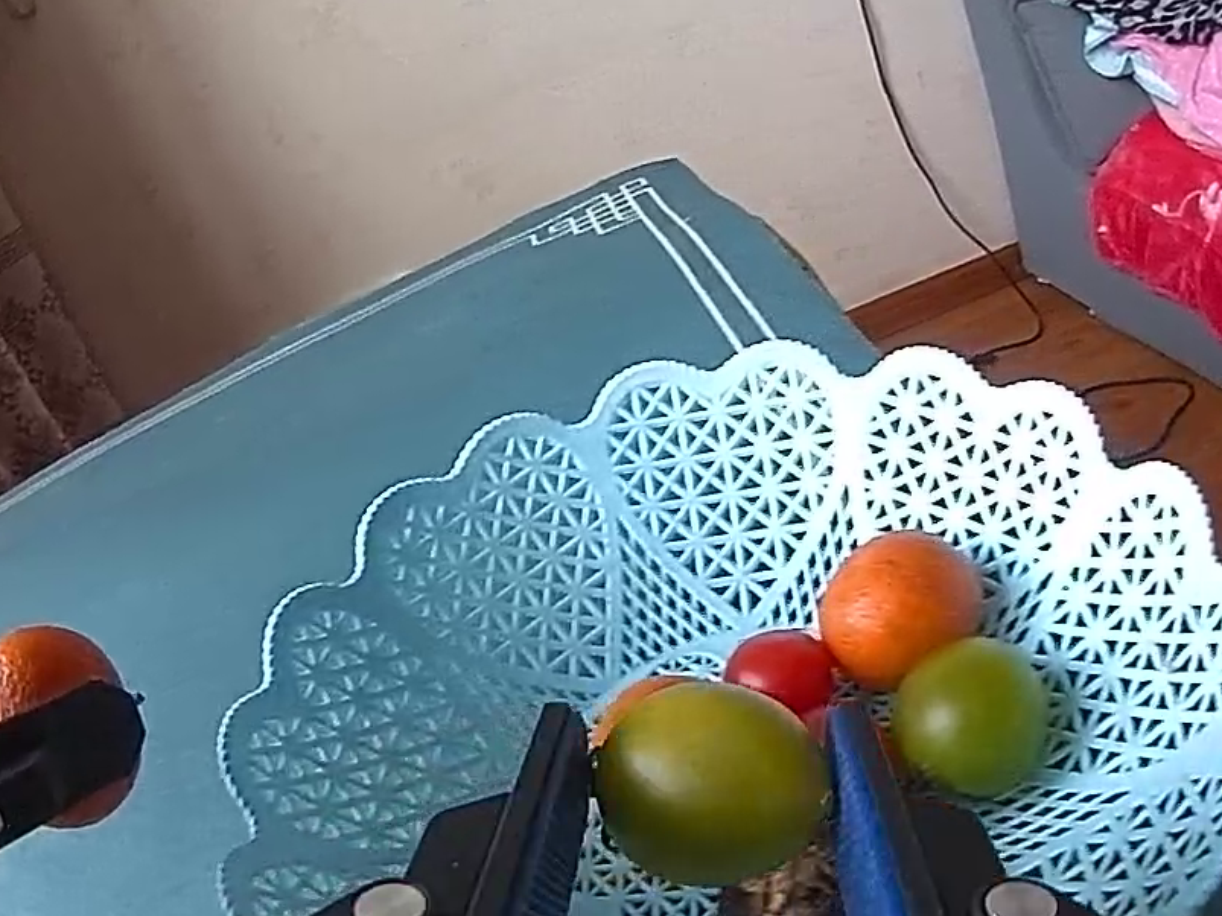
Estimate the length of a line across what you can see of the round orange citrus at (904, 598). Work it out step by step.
Physical span ~ 3.8 cm
Edges: (828, 650), (965, 557)
Span in the image = sqrt((965 - 828)**2 + (650 - 557)**2) = 166 px
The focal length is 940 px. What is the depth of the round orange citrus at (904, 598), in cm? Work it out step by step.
Depth = focal length * physical span / span in the image = 940 * 3.8 / 166 = 21.5 cm
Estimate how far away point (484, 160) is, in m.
1.471
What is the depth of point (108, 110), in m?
1.228
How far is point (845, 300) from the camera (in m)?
1.771
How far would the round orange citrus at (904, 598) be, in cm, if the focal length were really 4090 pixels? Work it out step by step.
Depth = focal length * physical span / span in the image = 4090 * 3.8 / 166 = 93.6 cm
